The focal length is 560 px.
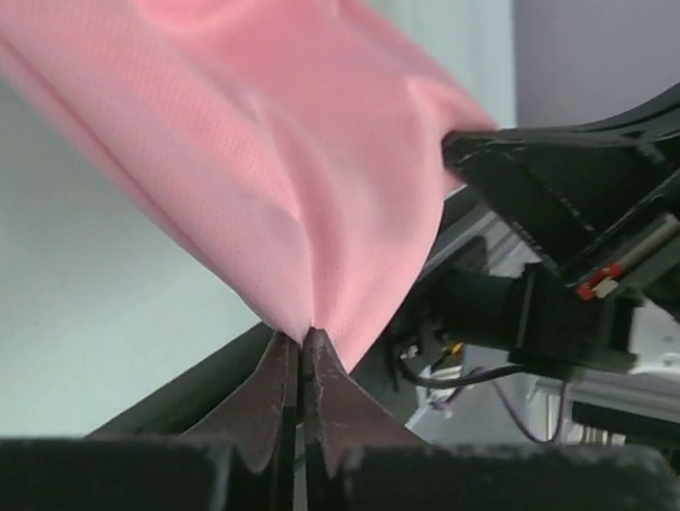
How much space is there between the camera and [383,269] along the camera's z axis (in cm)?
17.7

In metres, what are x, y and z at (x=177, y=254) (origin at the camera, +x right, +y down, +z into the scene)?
(-0.077, -0.001, 0.257)

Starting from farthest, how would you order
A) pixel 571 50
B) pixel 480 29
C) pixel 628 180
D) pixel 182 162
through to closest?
pixel 571 50
pixel 480 29
pixel 628 180
pixel 182 162

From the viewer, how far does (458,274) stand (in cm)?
49.0

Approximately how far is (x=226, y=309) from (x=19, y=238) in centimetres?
11.4

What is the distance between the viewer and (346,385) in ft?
0.34

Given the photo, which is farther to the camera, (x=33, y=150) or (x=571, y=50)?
(x=571, y=50)

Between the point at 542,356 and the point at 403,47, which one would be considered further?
the point at 542,356

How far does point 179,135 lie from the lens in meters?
0.14

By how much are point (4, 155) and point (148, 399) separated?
0.12 meters

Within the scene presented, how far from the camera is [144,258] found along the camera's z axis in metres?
0.24

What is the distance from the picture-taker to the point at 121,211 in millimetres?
231

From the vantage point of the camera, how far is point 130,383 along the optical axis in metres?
0.24

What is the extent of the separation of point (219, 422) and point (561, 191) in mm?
214

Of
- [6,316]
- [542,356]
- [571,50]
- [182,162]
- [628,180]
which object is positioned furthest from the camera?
[571,50]

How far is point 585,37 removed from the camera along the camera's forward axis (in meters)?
0.64

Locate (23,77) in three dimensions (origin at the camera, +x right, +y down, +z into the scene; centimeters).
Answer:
(-7.9, -4.4, 13.4)

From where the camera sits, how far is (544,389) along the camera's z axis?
0.81 metres

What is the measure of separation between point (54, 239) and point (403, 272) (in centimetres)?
13.3

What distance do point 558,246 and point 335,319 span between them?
0.15 m

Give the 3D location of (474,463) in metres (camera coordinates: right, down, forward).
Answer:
(0.008, 0.012, 0.033)

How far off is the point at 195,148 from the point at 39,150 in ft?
0.30

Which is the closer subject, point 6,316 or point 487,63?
point 6,316
